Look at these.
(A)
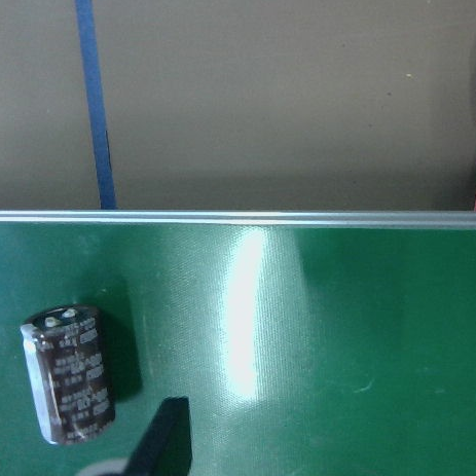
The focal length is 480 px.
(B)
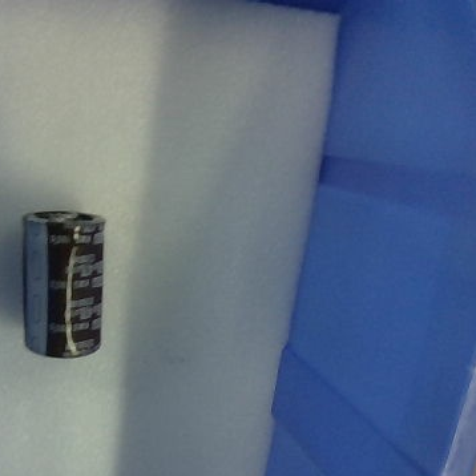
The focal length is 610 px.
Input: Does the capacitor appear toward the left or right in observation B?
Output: Left.
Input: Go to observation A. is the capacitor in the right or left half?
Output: Left.
